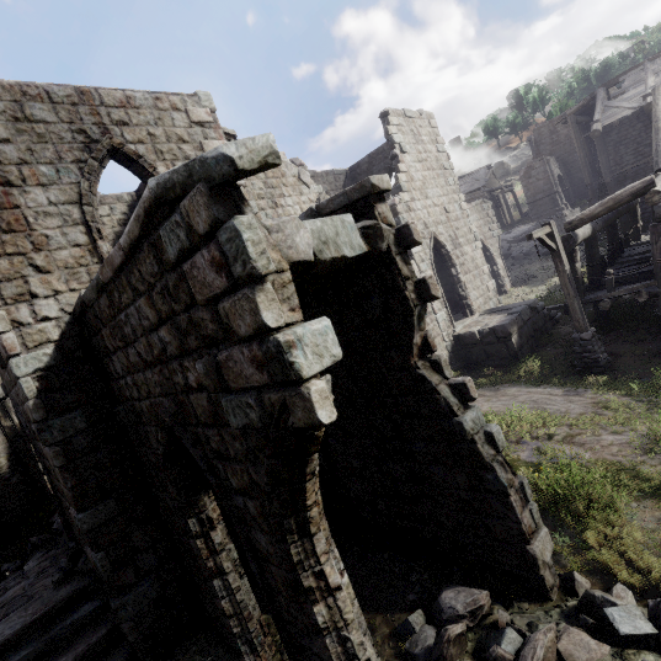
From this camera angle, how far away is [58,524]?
11493 mm

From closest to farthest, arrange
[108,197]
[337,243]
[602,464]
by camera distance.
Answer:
[337,243], [602,464], [108,197]

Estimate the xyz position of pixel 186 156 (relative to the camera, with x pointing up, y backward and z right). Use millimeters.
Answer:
(4189, -9196, -3478)

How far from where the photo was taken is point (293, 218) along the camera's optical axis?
3519 mm

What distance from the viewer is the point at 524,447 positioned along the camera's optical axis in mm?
9433

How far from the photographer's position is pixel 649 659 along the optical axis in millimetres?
4707

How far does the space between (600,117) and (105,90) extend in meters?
27.5

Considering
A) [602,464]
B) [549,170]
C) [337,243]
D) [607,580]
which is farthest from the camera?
[549,170]

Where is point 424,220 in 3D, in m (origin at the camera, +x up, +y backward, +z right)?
(4.66, -16.67, 3.90)

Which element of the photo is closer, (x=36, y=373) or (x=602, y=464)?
(x=36, y=373)

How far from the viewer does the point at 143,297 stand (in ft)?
14.8

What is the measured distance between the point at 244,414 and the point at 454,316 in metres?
17.6

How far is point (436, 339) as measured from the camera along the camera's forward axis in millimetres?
15660

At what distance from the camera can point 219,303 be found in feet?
10.7

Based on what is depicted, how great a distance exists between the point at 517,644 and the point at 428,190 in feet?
52.9

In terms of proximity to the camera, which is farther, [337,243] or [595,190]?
[595,190]

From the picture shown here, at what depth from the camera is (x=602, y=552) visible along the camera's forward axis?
6.28m

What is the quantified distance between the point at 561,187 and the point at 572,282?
39.4 m

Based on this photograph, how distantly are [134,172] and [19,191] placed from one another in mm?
2319

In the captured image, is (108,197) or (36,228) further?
(108,197)

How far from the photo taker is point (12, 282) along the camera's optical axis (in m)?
6.58

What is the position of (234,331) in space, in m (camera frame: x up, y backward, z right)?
(0.00, -3.21, -0.80)

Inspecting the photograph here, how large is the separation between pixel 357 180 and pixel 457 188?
603 cm
